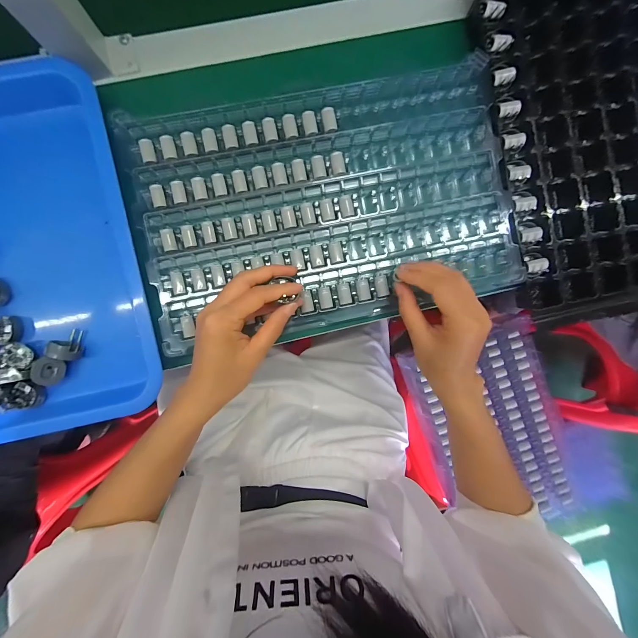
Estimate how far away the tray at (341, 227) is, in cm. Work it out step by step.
Endpoints: (135, 243), (503, 176)
Physical size ≈ 37.6 cm
Size in pixels = √((503 - 135)² + (243 - 176)²) = 374 px
Focal length ≈ 300 px
Depth = focal length · physical size / size in pixels = 300 · 37.6 / 374 = 30.2 cm
